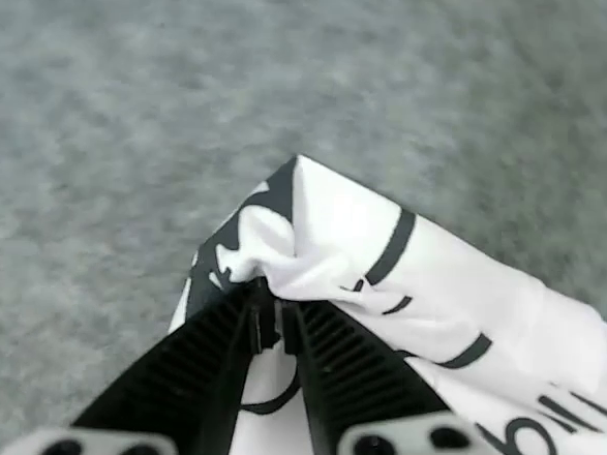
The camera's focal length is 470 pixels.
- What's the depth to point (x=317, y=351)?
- about 9.9 centimetres
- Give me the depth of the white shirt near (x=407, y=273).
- about 11.9 centimetres
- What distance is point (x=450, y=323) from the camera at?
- about 12.3 centimetres
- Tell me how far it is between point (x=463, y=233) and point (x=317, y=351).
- about 5.4 centimetres
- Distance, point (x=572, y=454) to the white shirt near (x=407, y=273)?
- about 6.8 centimetres
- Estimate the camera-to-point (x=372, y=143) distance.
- about 11.8 centimetres
